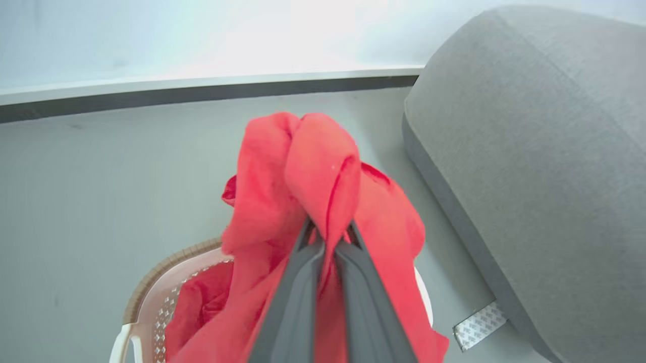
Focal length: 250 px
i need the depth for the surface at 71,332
31.4cm.

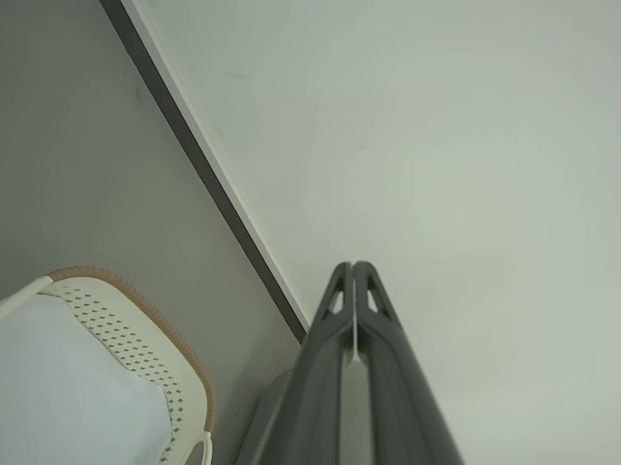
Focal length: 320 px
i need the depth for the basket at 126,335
43.6cm.

